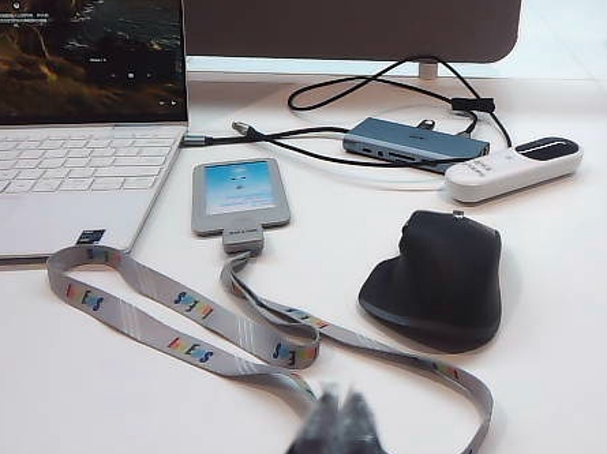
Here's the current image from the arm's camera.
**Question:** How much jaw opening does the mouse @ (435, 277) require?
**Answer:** 0.067 m.

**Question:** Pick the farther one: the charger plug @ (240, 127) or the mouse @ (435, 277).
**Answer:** The charger plug.

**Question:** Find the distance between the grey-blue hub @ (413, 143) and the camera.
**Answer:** 0.537 m.

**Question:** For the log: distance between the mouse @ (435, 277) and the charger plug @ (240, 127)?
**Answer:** 0.307 m.

